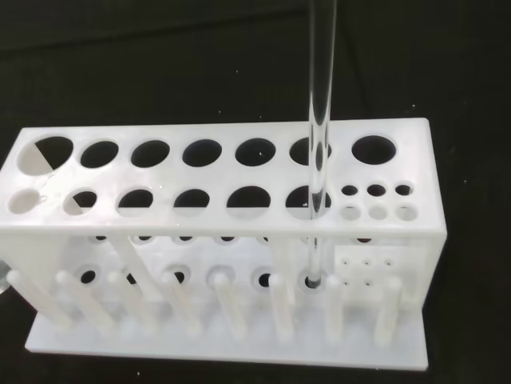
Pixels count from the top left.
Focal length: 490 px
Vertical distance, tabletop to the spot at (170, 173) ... 8.8 centimetres.
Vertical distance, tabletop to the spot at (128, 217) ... 8.9 centimetres.
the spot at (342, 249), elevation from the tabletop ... 1.7 centimetres.
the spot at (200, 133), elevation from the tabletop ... 8.7 centimetres.
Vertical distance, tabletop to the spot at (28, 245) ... 5.7 centimetres.
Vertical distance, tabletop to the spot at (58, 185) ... 8.8 centimetres.
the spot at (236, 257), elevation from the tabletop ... 0.0 centimetres.
